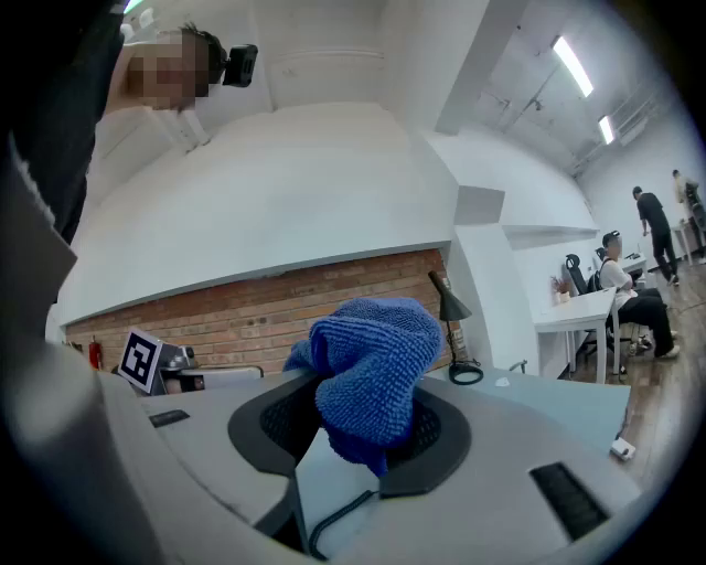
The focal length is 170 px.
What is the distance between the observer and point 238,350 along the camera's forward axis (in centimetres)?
73.3

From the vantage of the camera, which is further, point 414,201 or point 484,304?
point 414,201

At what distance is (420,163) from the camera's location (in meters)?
0.940

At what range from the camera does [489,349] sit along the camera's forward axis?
65.8 centimetres

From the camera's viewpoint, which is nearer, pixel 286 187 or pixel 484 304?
pixel 484 304

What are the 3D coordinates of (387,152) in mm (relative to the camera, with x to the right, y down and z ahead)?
(243, -907, 991)

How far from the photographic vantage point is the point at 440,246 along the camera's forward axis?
913 millimetres

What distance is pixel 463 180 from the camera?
0.700 meters

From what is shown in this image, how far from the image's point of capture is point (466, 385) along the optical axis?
0.525 m

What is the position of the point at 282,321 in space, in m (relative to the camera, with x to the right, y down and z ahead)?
(-0.355, 0.203, 0.795)

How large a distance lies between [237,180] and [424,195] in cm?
116.4

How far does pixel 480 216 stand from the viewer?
0.810 metres

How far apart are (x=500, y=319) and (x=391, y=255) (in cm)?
68.9

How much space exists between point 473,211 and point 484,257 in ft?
0.884

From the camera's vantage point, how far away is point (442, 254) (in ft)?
3.129

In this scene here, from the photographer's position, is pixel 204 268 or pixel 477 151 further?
pixel 477 151

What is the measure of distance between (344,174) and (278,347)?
102.3 centimetres
